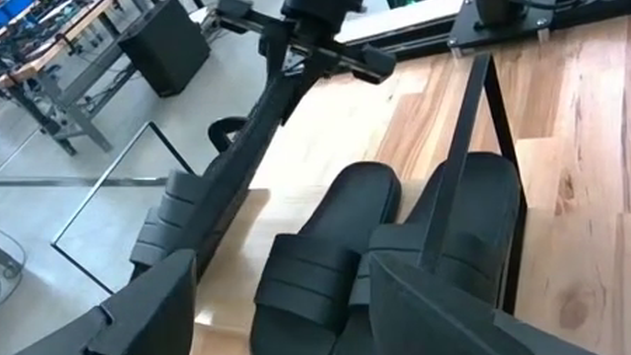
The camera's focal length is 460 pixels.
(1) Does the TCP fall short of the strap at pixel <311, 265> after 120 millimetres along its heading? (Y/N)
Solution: Y.
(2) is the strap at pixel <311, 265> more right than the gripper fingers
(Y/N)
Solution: Y.
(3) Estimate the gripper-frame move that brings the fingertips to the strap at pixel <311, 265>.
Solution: Right 42 millimetres, down 131 millimetres, forward 243 millimetres.
